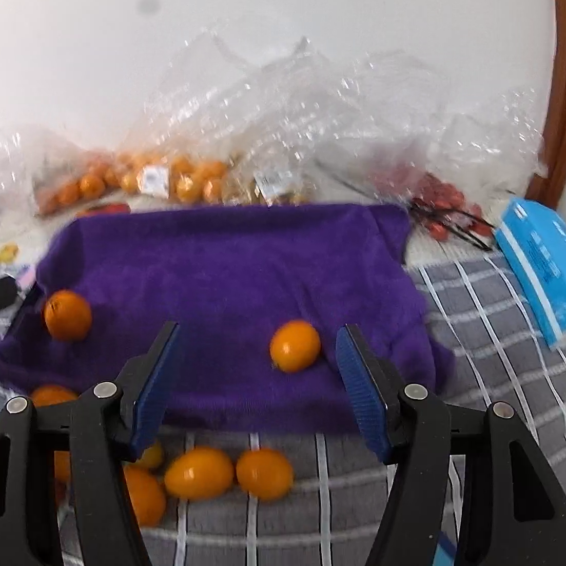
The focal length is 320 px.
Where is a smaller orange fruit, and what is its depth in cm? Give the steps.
Position in the image: (294, 345)
Endpoints: (270, 354), (320, 338)
Span in pixels = sqrt((320 - 270)**2 + (354 - 338)**2) = 52 px
True span ~ 3.6 cm
Depth = focal length * true span / span in pixels = 320 * 3.6 / 52 = 22.2 cm
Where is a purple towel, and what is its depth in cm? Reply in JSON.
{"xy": [224, 268], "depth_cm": 29.8}
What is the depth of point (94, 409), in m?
0.063
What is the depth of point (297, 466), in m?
0.161
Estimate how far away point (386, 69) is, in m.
0.204
